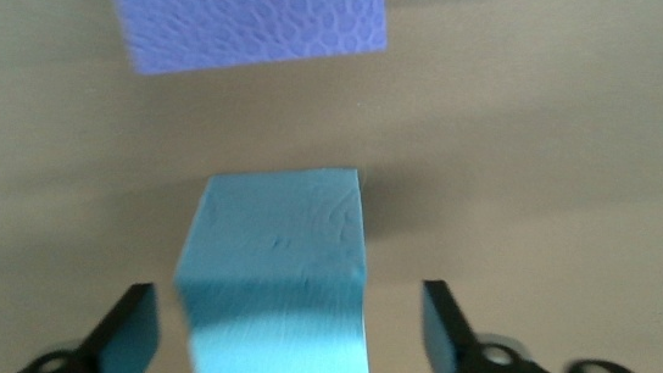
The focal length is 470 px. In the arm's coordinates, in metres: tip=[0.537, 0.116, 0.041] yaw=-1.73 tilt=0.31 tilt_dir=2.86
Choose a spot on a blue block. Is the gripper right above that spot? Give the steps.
Blue block: at (276, 254)
Where the gripper would land: (290, 293)
Offset right in the image ≈ -0.003 m
Offset up in the image ≈ 0.026 m
Image right, in the arm's axes = (cos(yaw), sin(yaw)) = (cos(-1.73), sin(-1.73)) = (-0.159, -0.987)
Image up, in the arm's axes = (-sin(yaw), cos(yaw)) = (0.987, -0.159)
Move = offset right × image right + offset up × image up = -0.003 × (-0.159, -0.987) + 0.026 × (0.987, -0.159) = (0.026, -0.001) m
New position = tip + move = (0.537, 0.116) + (0.026, -0.001) = (0.563, 0.115) m
Distance to move = √(0.026² + (-0.001)²) = 0.026 m
Lined up (within 0.02 m)? 0.026 ≥ 0.02, so no
